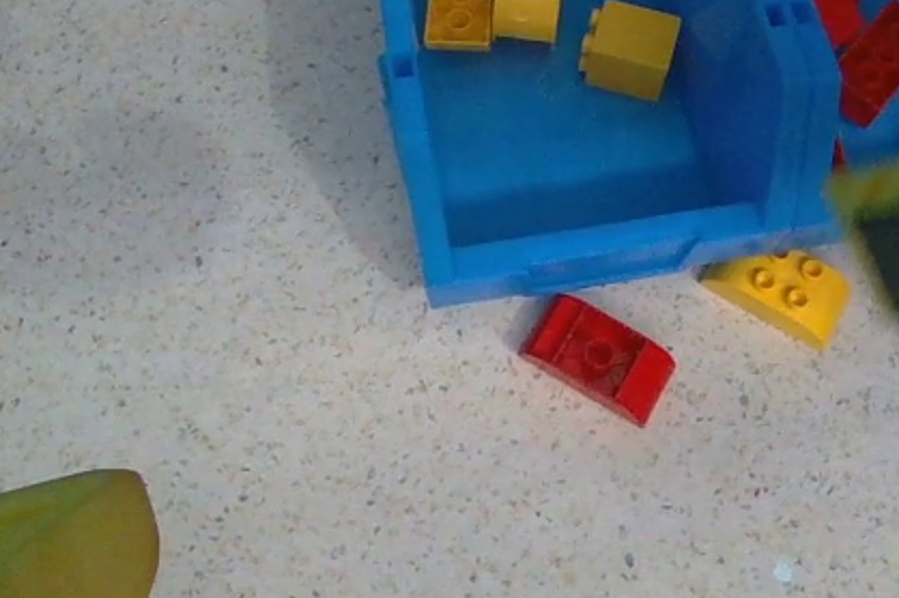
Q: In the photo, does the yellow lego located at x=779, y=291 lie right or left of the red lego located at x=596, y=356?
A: Right.
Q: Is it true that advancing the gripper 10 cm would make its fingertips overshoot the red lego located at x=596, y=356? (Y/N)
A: N.
